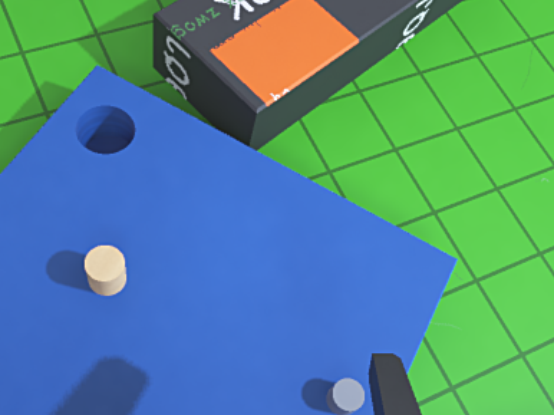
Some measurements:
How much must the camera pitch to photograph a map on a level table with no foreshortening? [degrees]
31°.

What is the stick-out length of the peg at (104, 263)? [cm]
1.0 cm.

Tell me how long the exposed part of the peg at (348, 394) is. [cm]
0.6 cm.

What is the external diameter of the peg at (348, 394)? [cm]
0.8 cm.

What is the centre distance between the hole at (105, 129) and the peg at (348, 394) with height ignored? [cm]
10.2 cm.

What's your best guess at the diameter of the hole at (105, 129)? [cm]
1.7 cm.

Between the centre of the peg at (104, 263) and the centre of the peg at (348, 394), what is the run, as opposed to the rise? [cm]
6.9 cm.

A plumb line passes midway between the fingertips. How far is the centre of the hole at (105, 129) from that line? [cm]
8.1 cm.

